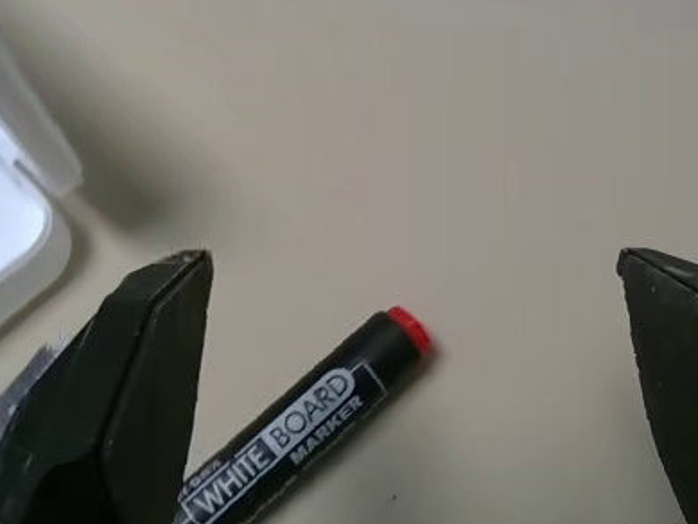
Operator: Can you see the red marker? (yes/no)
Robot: Yes.
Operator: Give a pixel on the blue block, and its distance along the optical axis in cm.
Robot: Not found.
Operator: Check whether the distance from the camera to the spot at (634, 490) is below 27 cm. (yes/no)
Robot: Yes.
